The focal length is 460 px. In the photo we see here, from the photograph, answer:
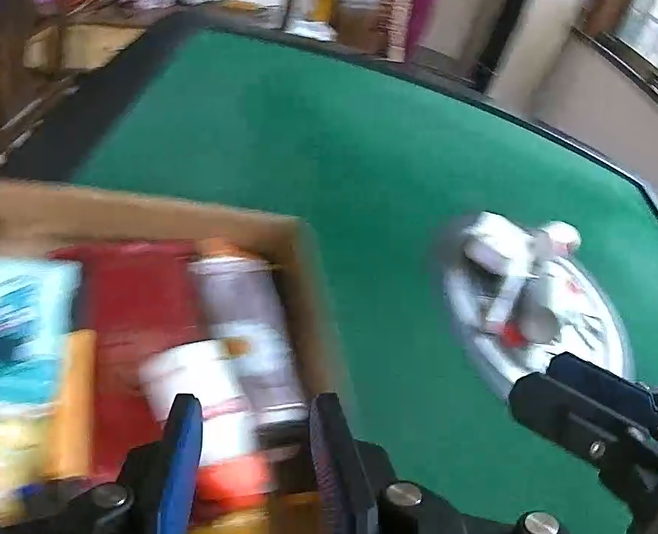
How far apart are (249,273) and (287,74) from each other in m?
0.361

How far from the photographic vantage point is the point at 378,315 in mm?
307

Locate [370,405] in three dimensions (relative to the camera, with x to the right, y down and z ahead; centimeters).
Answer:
(2.6, 7.9, 25.8)

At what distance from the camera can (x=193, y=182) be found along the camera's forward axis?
34.0 cm

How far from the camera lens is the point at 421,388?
277 mm

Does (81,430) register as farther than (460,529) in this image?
Yes

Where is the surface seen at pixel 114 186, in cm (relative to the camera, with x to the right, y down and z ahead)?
(-15.8, -6.3, 31.3)

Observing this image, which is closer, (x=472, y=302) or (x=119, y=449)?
(x=119, y=449)

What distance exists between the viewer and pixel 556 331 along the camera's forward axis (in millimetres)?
313

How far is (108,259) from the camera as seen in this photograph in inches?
9.08

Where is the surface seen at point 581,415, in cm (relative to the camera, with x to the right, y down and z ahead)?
(8.8, 4.8, 13.3)

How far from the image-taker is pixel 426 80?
65.0cm

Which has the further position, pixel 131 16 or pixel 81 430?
pixel 131 16

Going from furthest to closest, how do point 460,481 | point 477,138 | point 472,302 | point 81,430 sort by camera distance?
point 477,138, point 472,302, point 460,481, point 81,430

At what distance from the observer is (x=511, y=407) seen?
149mm

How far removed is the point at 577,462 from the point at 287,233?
261mm

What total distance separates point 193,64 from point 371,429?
0.447 m

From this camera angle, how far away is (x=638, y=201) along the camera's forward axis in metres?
0.663

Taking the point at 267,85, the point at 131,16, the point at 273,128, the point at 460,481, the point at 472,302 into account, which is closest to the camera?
the point at 460,481

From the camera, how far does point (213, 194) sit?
33.9 cm

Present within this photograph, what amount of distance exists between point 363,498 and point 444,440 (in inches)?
7.82

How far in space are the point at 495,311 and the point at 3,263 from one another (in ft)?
1.087

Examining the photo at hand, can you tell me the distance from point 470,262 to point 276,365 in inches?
8.79
